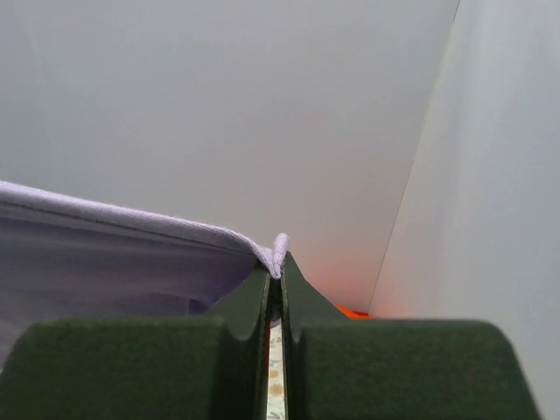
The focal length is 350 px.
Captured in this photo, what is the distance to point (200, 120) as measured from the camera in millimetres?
743

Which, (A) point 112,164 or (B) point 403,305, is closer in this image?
(B) point 403,305

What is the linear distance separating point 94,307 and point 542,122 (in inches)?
19.20

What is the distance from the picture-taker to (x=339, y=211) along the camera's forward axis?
824mm

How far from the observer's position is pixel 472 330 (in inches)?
1.30

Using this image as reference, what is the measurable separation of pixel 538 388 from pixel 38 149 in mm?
986

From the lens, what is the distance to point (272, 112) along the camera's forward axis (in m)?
0.730

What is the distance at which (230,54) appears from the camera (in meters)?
0.683

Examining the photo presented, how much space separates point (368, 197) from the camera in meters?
0.806

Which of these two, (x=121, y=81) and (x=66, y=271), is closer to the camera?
(x=66, y=271)

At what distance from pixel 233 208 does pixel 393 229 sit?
1.281ft

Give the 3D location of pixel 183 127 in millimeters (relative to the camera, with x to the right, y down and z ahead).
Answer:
(-213, -190, 751)

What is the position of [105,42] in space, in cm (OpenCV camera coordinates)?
(-35.1, -34.4, 68.2)

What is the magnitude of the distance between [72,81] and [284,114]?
453 millimetres

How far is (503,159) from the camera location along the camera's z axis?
0.459 metres

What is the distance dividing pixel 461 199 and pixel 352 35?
37.2 centimetres

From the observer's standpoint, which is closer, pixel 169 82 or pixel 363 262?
pixel 169 82

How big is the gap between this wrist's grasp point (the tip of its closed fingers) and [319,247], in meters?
0.728

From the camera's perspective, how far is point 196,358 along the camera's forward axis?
0.032m

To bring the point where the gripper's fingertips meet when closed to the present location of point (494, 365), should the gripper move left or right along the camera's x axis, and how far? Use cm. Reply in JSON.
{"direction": "right", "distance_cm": 2.1}

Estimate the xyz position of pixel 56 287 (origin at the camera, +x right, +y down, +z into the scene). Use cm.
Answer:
(-10.6, 3.5, 16.1)

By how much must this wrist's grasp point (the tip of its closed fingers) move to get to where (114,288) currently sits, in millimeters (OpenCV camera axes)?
(-77, 16, 13)

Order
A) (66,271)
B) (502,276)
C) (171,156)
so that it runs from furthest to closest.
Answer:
(171,156), (502,276), (66,271)

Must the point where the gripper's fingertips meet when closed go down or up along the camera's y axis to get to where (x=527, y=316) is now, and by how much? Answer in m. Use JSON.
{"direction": "down", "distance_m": 0.098}

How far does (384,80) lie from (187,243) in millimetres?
670

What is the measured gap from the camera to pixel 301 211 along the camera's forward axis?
2.716 feet

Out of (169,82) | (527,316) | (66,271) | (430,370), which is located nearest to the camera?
(430,370)
